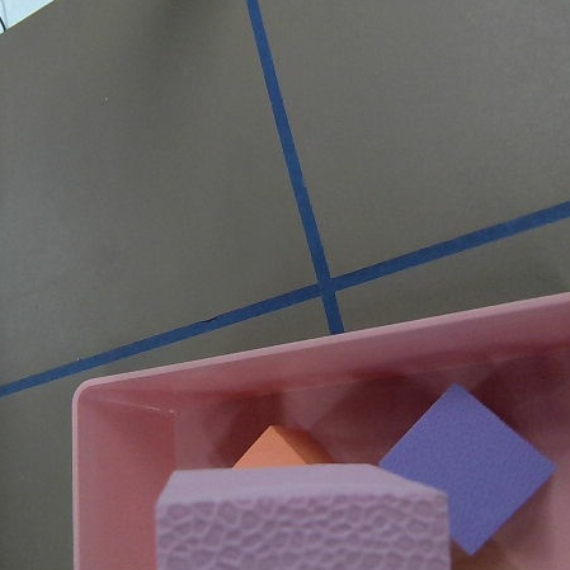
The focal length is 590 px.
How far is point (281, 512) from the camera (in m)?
0.10
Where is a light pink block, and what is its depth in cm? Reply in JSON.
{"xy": [316, 533], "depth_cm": 9.6}
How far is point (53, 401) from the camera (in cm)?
50.5
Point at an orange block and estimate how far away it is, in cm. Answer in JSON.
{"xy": [283, 446], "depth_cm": 33.6}
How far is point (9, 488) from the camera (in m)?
0.51
